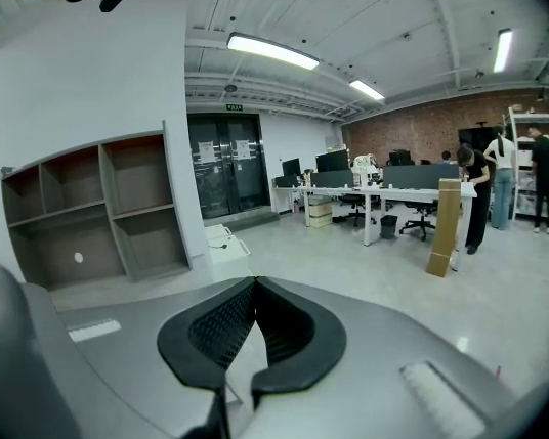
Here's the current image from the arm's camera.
> Of the two, the spot at pixel (245, 256) and the spot at pixel (365, 235), which is closest to the camera?
spot at pixel (245, 256)
> Of the two, the spot at pixel (337, 211) and the spot at pixel (305, 148), which is closest to the camera?
spot at pixel (337, 211)
> Of the two, the spot at pixel (181, 282) and the spot at pixel (326, 146), which is closest to the camera?
spot at pixel (181, 282)
> What is the distance between the spot at pixel (245, 256) and the spot at pixel (305, 148), measured point to point (feet)? A rough figure will do. Just the number.
14
> distance from camera to the spot at pixel (399, 177) (feet)? A rough figure will do. Just the number.
5
